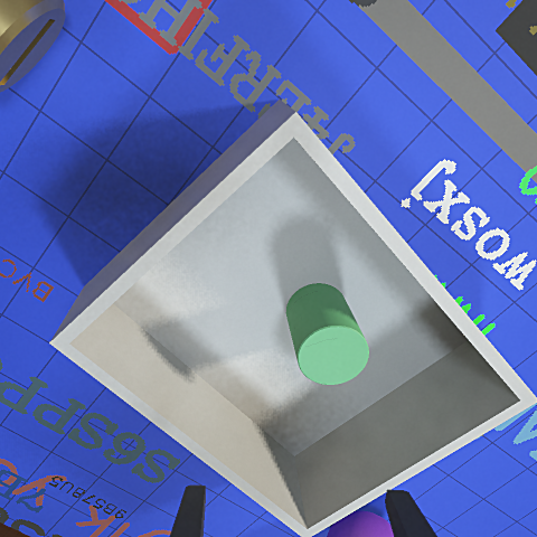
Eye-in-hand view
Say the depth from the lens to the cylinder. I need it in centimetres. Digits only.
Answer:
16.1
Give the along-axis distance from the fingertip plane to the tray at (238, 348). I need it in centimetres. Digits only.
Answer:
9.4
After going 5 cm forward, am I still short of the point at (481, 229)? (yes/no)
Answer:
Yes
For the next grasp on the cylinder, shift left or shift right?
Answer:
right
